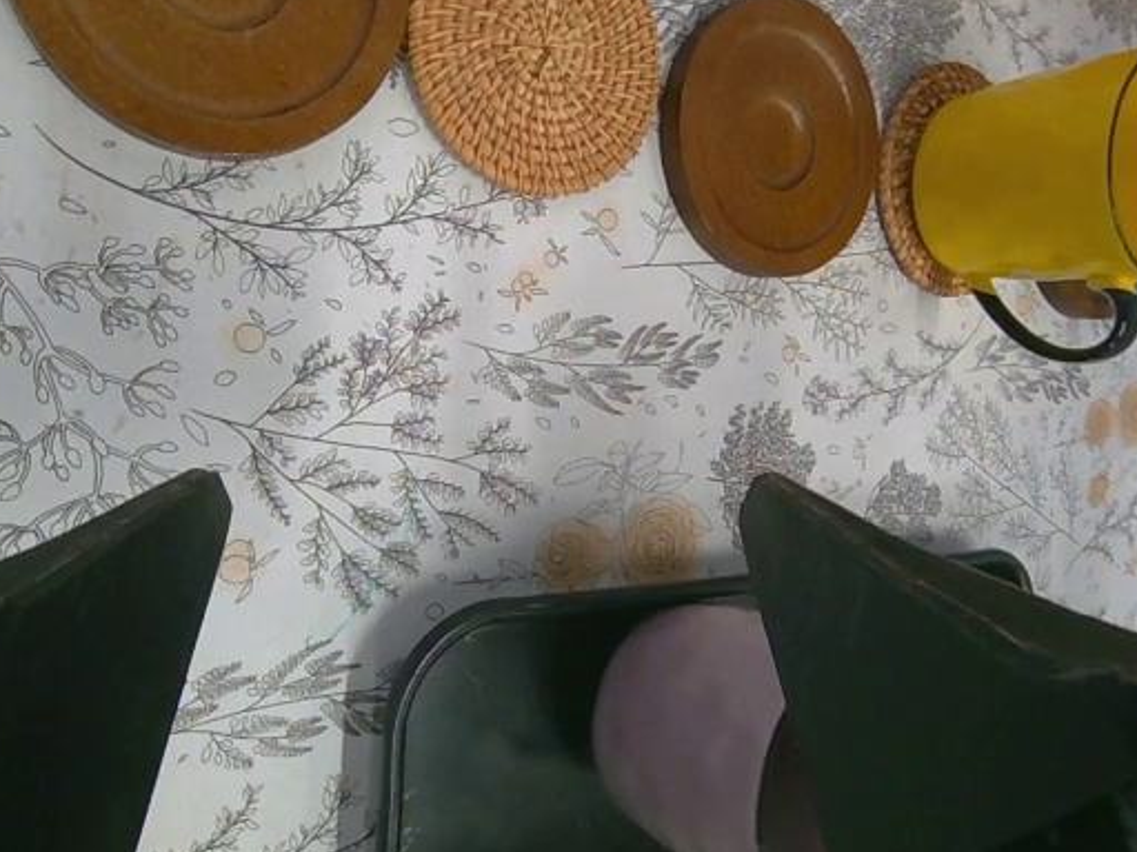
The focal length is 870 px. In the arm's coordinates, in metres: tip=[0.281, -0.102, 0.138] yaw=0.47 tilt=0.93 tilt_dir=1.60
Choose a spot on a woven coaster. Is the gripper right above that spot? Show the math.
Woven coaster: at (534, 54)
Going straight down, the gripper lands at: (278, 416)
Error right in the image ≈ 0.085 m
Error up in the image ≈ 0.117 m
Image right, in the arm's axes = (cos(yaw), sin(yaw)) = (cos(0.47), sin(0.47)) = (0.892, 0.453)
Image up, in the arm's axes = (-sin(yaw), cos(yaw)) = (-0.453, 0.892)
Move = error right × image right + error up × image up = 0.085 × (0.892, 0.453) + 0.117 × (-0.453, 0.892) = (0.023, 0.143) m
New position = tip + move = (0.281, -0.102) + (0.023, 0.143) = (0.304, 0.041) m
Distance to move = √(0.023² + 0.143²) = 0.145 m
Lined up (within 0.02 m)? 0.145 ≥ 0.02, so no
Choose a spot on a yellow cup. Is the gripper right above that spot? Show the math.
Yellow cup: at (1062, 176)
Going straight down, the gripper lands at: (278, 416)
Error right in the image ≈ 0.272 m
Error up in the image ≈ 0.083 m
Image right, in the arm's axes = (cos(yaw), sin(yaw)) = (cos(0.47), sin(0.47)) = (0.892, 0.453)
Image up, in the arm's axes = (-sin(yaw), cos(yaw)) = (-0.453, 0.892)
Move = error right × image right + error up × image up = 0.272 × (0.892, 0.453) + 0.083 × (-0.453, 0.892) = (0.205, 0.197) m
New position = tip + move = (0.281, -0.102) + (0.205, 0.197) = (0.486, 0.095) m
Distance to move = √(0.205² + 0.197²) = 0.284 m
Lined up (within 0.02 m)? 0.284 ≥ 0.02, so no
